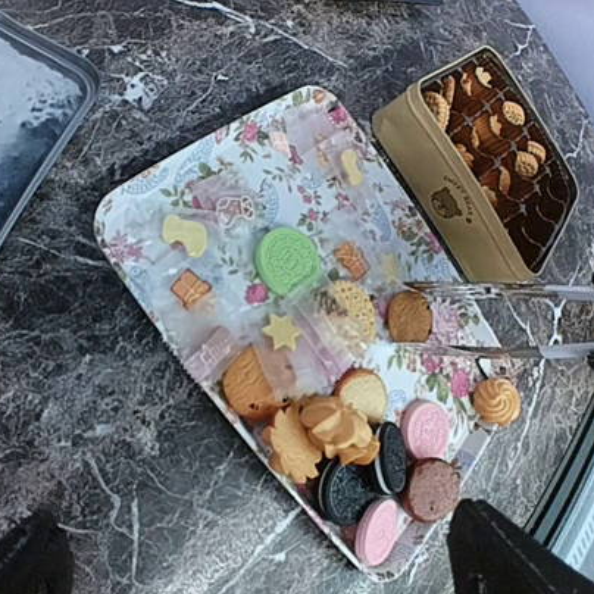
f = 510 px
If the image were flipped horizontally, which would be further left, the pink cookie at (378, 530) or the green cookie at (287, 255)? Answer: The pink cookie.
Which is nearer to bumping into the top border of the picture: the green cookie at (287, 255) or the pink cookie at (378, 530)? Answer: The green cookie.
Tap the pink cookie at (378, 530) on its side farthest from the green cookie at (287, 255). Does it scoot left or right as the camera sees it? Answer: Left.
